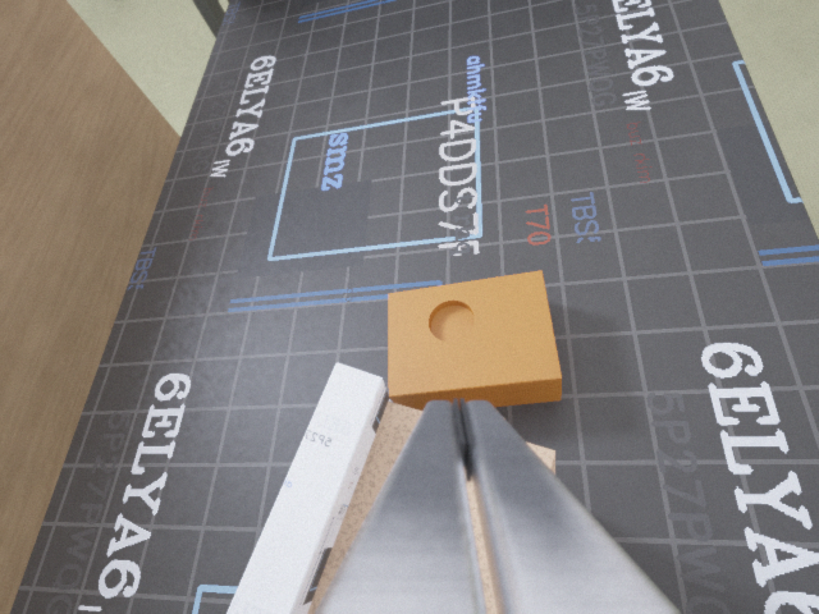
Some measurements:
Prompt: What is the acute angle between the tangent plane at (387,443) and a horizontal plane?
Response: 0 deg

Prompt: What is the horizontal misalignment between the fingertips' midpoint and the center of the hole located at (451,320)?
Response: 104 mm

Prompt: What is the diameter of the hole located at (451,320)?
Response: 27 mm

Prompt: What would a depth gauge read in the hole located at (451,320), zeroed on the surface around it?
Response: 7 mm

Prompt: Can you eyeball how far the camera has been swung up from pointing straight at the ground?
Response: 32 deg

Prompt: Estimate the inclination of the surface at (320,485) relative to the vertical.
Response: 78 deg

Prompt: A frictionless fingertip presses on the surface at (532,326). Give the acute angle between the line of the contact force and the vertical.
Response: 0 deg

